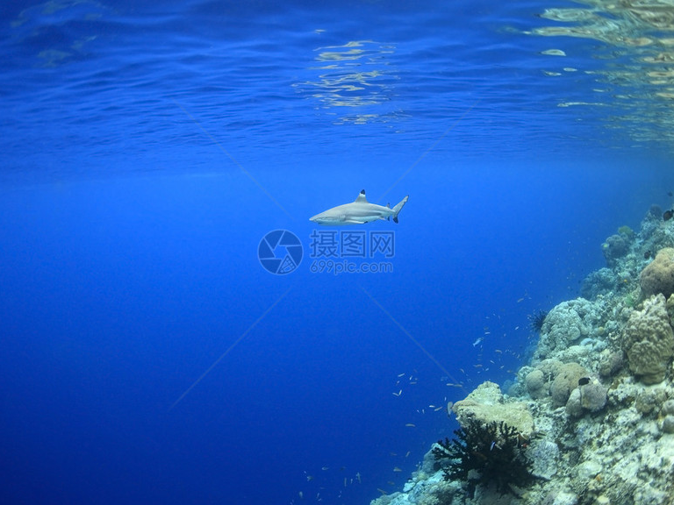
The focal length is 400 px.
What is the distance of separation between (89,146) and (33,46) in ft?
55.7

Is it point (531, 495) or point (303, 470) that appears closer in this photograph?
point (531, 495)

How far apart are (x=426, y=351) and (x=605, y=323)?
88.2 ft

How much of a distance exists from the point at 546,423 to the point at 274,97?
14.8 metres

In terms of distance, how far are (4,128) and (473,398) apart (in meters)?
22.3

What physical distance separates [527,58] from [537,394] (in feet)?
33.7

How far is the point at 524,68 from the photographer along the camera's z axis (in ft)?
45.8

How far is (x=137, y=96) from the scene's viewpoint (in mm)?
14982

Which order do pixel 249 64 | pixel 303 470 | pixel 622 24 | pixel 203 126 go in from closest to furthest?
pixel 622 24, pixel 249 64, pixel 203 126, pixel 303 470

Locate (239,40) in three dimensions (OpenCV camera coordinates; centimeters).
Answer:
(-263, -566, 1053)

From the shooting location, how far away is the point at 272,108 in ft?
60.2

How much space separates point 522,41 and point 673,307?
8.31 metres

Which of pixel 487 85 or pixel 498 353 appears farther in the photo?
pixel 498 353

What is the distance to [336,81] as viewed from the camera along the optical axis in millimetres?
14993

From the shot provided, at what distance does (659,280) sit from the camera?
7.41 meters

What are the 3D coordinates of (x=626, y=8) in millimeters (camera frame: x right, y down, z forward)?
(6491, -5506, 9120)

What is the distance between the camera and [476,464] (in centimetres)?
606

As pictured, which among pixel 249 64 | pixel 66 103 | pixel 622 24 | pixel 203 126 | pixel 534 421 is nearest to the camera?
pixel 534 421

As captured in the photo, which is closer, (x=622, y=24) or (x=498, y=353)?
(x=622, y=24)

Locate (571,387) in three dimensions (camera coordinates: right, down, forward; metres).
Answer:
(4.28, 2.47, 7.38)

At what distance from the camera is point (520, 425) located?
6711 millimetres

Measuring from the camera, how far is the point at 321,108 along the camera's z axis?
1915 centimetres

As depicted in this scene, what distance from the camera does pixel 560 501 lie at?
18.0 ft
